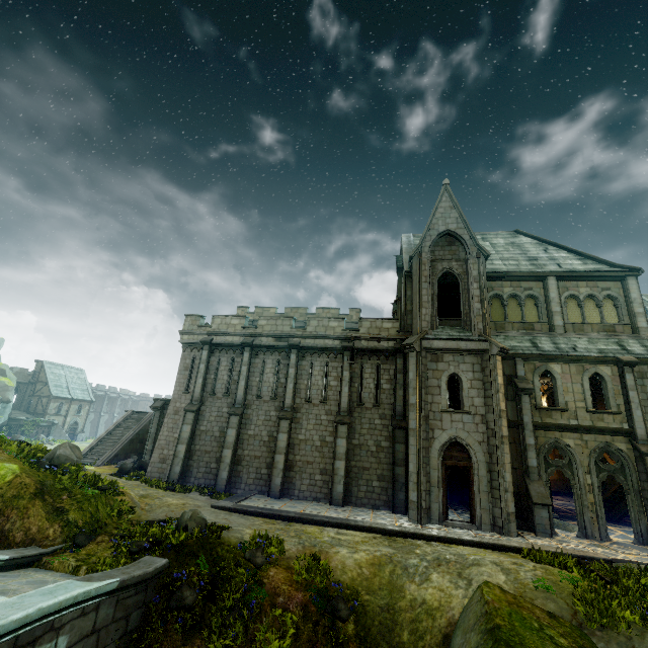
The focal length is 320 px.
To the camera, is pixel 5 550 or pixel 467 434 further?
pixel 467 434

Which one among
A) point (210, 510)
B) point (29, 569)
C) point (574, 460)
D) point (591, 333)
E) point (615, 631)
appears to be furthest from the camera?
point (591, 333)

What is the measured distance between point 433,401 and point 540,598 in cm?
880

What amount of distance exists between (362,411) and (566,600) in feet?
38.4

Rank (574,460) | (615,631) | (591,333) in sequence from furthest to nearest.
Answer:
(591,333) → (574,460) → (615,631)

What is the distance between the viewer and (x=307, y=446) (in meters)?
19.0

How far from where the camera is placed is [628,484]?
49.4 feet

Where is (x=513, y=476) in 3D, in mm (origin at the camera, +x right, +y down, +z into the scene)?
(9288, 7455, 15852)

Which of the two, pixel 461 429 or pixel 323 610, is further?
pixel 461 429

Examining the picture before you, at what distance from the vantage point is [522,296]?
19969 millimetres

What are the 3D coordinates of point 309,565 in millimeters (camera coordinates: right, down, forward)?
(-453, 7453, 10000)

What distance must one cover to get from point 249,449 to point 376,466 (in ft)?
24.7

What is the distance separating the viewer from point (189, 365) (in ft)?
72.7

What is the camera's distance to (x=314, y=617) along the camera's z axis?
892 cm

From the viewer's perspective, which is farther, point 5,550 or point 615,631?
point 5,550

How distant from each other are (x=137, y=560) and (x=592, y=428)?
63.8 feet

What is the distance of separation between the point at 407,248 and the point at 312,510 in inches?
731

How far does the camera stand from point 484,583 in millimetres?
7914

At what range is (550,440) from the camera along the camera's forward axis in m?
16.0

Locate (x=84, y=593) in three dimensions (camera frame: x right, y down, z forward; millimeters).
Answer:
(-4729, 5329, 6398)

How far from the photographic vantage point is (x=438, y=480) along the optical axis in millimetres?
15477

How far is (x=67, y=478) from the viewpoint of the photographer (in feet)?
36.3

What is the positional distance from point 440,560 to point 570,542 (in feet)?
24.7
